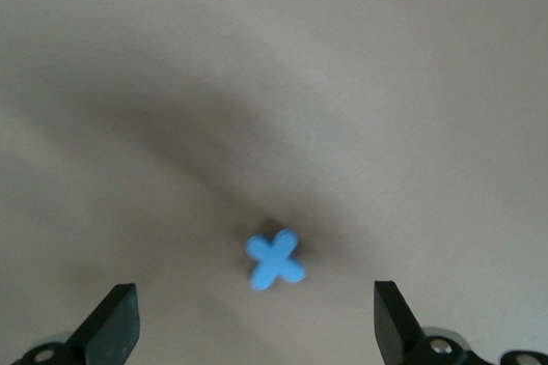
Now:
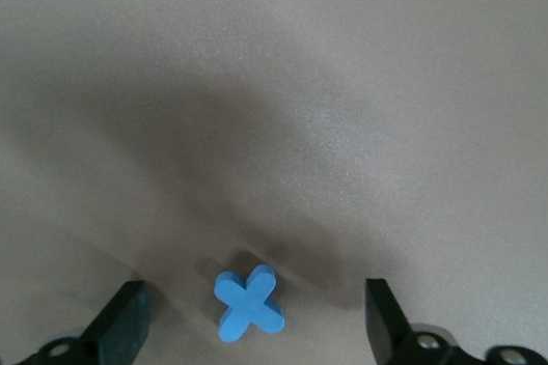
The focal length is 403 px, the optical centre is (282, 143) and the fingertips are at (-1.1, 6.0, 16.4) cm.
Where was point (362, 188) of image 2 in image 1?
[353, 182]
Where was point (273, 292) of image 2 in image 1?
[295, 249]
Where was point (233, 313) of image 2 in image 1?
[262, 267]
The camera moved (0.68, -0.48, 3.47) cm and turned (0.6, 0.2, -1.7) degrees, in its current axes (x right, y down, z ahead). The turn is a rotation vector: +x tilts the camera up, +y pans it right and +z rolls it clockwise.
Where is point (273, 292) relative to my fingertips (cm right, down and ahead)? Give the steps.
Same point in image 1: (295, 249)
Lens distortion: small
With the camera's turn undone = (295, 249) rotated by (-0.6, -0.2, 1.7) degrees = (290, 254)
Disparity in y = 254 - 292 = -38 px
Pixels from centre = 254 - 143 = 111 px
Depth = (focal length · move down - pixels from centre · move ahead) / disparity = (403 · (-0.48) - 111 · 3.47) / (-38) = (-193.44 - 385.17) / (-38) = -578.61 / (-38) = 15.2 cm
Right of the camera = (x - centre x) · depth / focal length = (273 - 282) · 15.2 / 403 = -0.3 cm
Down from the camera = (y - centre y) · depth / focal length = (292 - 143) · 15.2 / 403 = 5.6 cm
From the fingertips = (right, down, depth) - fingertips = (-0.3, 5.6, 15.2) - (-1.1, 6.0, 16.4) = (0.8, -0.4, -1.2) cm
Between the fingers? yes
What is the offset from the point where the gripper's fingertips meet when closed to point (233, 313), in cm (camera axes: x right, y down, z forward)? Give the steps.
Same point in image 1: (262, 267)
Lens distortion: small
With the camera's turn undone = (262, 267) rotated by (-0.6, -0.2, 1.7) degrees = (257, 271)
Disparity in y = 271 - 313 = -42 px
Pixels from centre = 271 - 143 = 128 px
Depth = (focal length · move down - pixels from centre · move ahead) / disparity = (403 · (-0.48) - 128 · 3.47) / (-42) = (-193.44 - 444.16) / (-42) = -637.6 / (-42) = 15.2 cm
Right of the camera = (x - centre x) · depth / focal length = (233 - 282) · 15.2 / 403 = -1.8 cm
Down from the camera = (y - centre y) · depth / focal length = (313 - 143) · 15.2 / 403 = 6.4 cm
From the fingertips = (right, down, depth) - fingertips = (-1.8, 6.4, 15.2) - (-1.1, 6.0, 16.4) = (-0.7, 0.4, -1.2) cm
Between the fingers? yes
